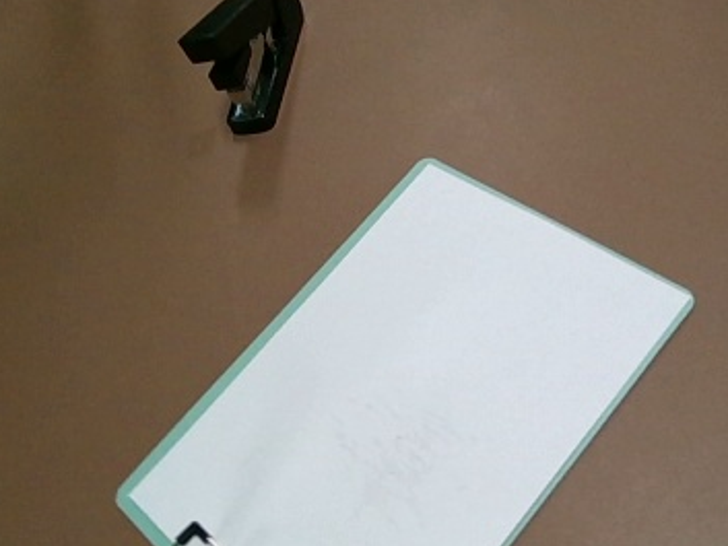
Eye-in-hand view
The depth of point (366, 324) is 0.513m.
Point (518, 64) appears at a camera distance of 0.593m.
A straight line from point (5, 44) to point (432, 509) would be 0.688m long.
